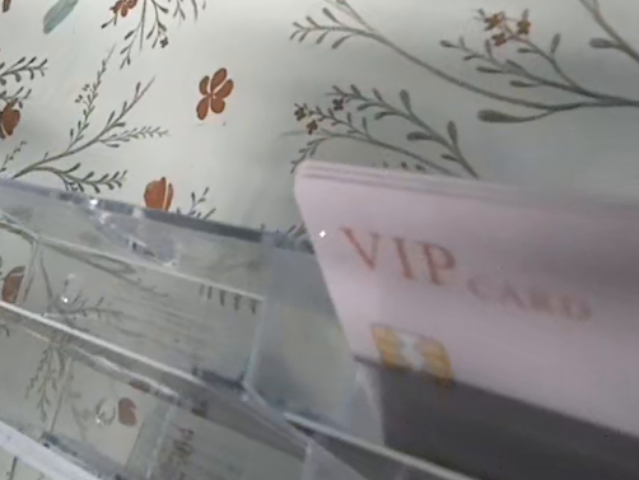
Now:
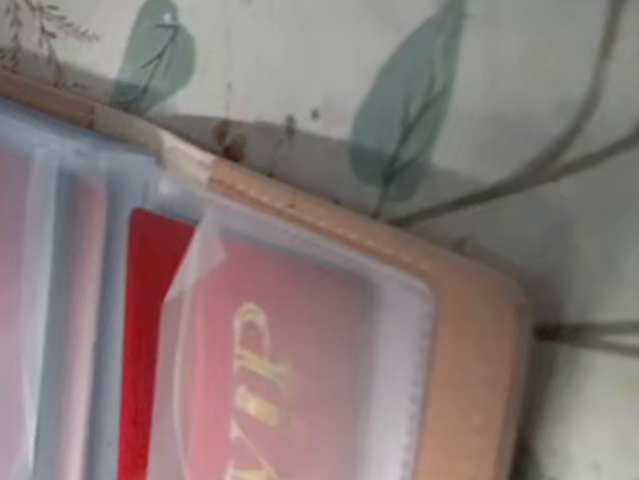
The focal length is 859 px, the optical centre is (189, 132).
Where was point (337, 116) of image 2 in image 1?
out of view
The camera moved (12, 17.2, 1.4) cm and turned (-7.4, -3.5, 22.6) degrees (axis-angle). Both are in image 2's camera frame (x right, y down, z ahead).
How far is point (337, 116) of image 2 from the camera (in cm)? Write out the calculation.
Same point in image 1: out of view, so can't triangulate
Depth by eye ≈ 13.3 cm
